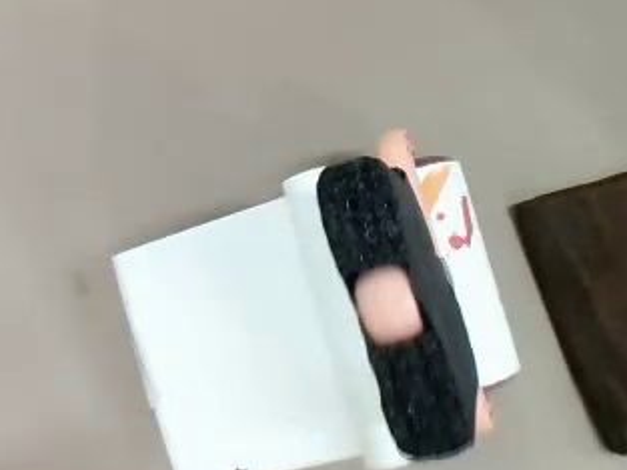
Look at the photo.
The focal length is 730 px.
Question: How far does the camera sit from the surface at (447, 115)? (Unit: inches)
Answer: Close to 15.7 in.

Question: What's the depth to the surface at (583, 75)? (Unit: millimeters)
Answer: Maybe 454 mm.

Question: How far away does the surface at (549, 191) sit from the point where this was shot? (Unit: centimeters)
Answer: 41.8 cm or so.

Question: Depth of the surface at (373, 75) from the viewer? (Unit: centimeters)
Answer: That's 38.2 cm.

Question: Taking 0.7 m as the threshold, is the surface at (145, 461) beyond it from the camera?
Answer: No

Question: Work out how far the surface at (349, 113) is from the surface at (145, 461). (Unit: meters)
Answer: Around 0.198 m.

